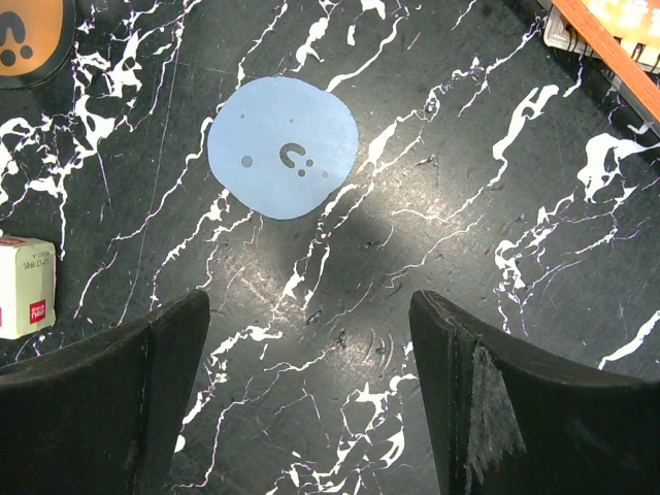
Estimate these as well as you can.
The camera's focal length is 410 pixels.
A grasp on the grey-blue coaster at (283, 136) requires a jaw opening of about 8.6 centimetres.
